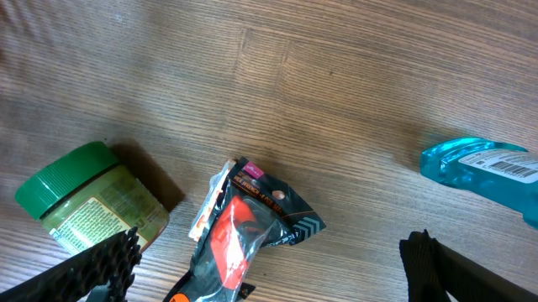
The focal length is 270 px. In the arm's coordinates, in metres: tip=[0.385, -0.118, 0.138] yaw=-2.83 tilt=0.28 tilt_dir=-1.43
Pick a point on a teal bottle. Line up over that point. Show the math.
Teal bottle: pixel (486, 167)
Spot straight below the gripper: (261, 173)
Offset right in the picture ≈ 0.152 m
Offset up in the picture ≈ 0.009 m
Picture right, in the arm's axes = (cos(yaw), sin(yaw)) = (cos(-2.83), sin(-2.83)) = (-0.952, -0.307)
Picture up, in the arm's axes = (-sin(yaw), cos(yaw)) = (0.307, -0.952)
Move = offset right · picture right + offset up · picture up = 0.152 · (-0.952, -0.307) + 0.009 · (0.307, -0.952) = (-0.142, -0.055) m
Goal = tip + move = (0.385, -0.118) + (-0.142, -0.055) = (0.243, -0.173) m
Distance to move = √((-0.142)² + (-0.055)²) = 0.152 m
Lined up before moving (within 0.02 m)? 0.152 ≥ 0.02, so no
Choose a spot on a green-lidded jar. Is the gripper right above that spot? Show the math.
Green-lidded jar: pixel (87, 200)
Spot straight below the gripper: (261, 173)
Offset right in the picture ≈ -0.115 m
Offset up in the picture ≈ -0.013 m
Picture right, in the arm's axes = (cos(yaw), sin(yaw)) = (cos(-2.83), sin(-2.83)) = (-0.952, -0.307)
Picture up, in the arm's axes = (-sin(yaw), cos(yaw)) = (0.307, -0.952)
Move = offset right · picture right + offset up · picture up = -0.115 · (-0.952, -0.307) + (-0.013) · (0.307, -0.952) = (0.105, 0.048) m
Goal = tip + move = (0.385, -0.118) + (0.105, 0.048) = (0.490, -0.070) m
Distance to move = √(0.105² + 0.048²) = 0.115 m
Lined up (within 0.02 m)? 0.115 ≥ 0.02, so no
